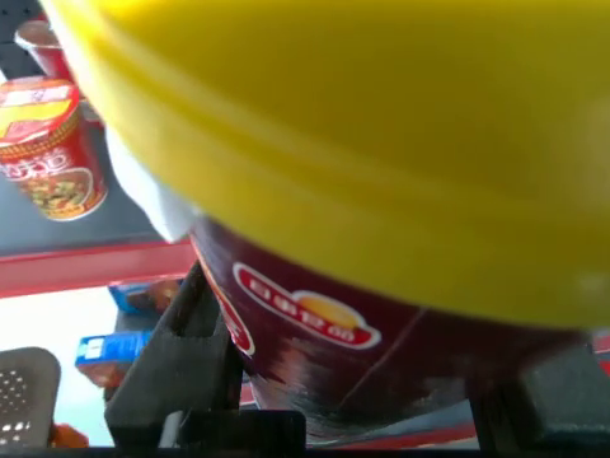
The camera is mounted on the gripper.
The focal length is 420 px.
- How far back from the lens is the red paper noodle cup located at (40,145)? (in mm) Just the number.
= 315
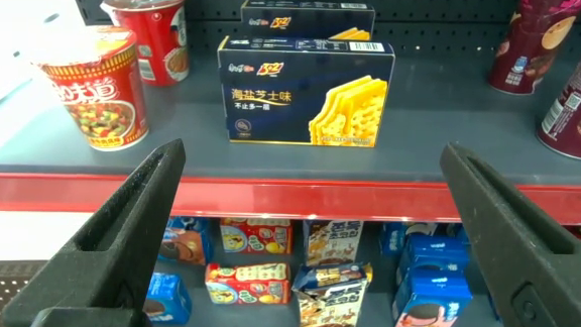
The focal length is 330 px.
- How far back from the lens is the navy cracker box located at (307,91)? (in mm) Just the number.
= 306
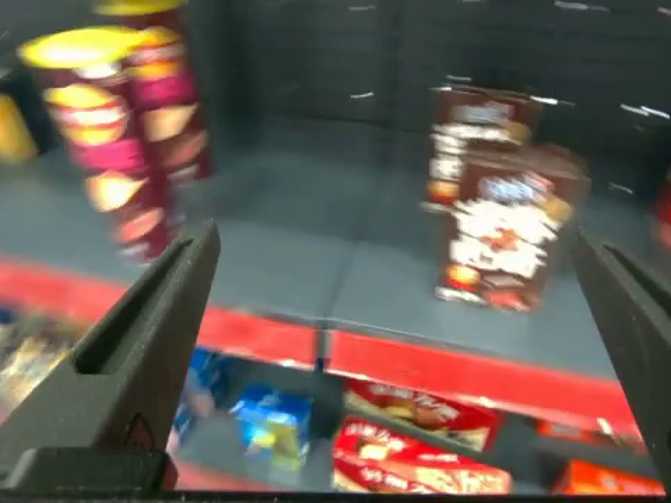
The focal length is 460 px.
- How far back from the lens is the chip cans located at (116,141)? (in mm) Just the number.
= 377
